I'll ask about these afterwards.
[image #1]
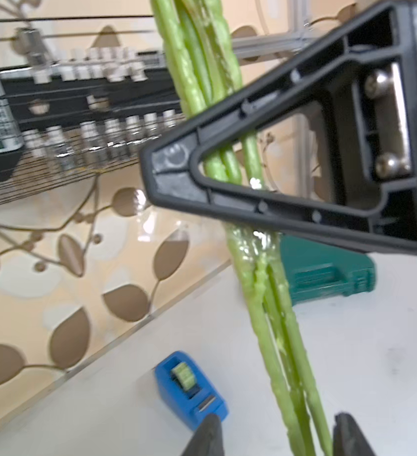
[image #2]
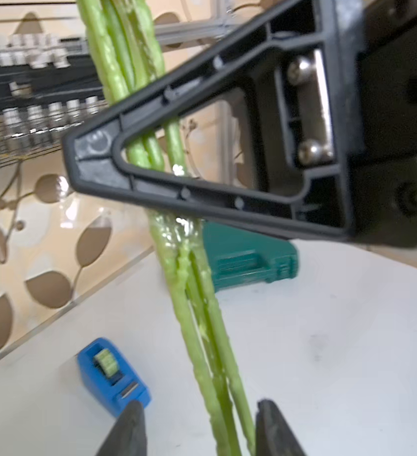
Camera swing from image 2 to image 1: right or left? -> left
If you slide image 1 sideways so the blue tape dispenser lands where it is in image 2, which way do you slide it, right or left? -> left
